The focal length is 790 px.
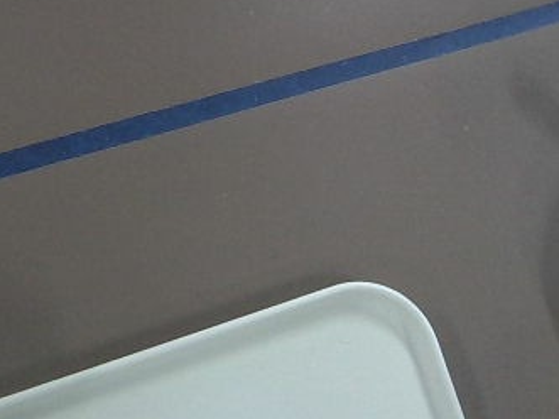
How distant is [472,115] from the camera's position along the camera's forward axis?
0.344 m

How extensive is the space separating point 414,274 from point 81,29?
0.562 feet

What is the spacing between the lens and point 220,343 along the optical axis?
0.309m

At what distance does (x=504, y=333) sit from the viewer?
1.087ft

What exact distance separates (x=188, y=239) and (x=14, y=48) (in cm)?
10.4

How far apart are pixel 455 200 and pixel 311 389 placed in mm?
100

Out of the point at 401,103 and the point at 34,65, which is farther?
the point at 401,103

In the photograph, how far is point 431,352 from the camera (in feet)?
1.030

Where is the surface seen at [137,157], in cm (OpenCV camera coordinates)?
(-5.7, -2.1, 32.0)

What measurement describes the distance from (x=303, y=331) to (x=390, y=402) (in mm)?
45

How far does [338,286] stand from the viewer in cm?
31.4

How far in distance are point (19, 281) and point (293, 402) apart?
4.51 inches

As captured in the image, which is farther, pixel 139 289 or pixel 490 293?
pixel 490 293

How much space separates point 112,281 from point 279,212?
0.071 meters

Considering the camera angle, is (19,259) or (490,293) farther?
(490,293)

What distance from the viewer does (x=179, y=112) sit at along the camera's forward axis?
0.325 metres

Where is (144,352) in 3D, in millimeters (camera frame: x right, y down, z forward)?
(-50, 53, 300)

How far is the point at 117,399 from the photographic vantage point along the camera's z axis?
0.995 ft

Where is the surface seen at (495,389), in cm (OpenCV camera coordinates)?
(9.0, 7.4, 32.7)

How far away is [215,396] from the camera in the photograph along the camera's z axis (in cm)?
30.9

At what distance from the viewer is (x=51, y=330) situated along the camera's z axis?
0.305 meters
